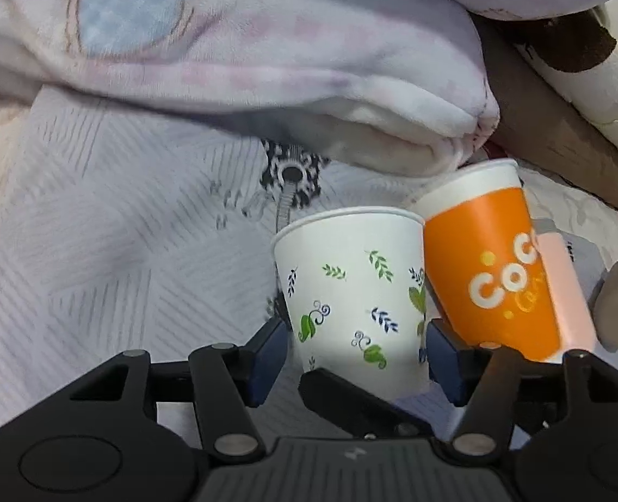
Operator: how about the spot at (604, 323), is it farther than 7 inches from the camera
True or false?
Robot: True
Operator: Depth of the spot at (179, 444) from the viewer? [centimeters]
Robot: About 6.2 centimeters
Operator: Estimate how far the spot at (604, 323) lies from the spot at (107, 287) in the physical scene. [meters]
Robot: About 0.424 meters
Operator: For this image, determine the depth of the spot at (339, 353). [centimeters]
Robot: About 14.4 centimeters
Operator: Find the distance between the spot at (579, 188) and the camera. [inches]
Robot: About 20.3 inches
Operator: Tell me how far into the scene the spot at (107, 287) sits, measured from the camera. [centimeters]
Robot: About 16.6 centimeters
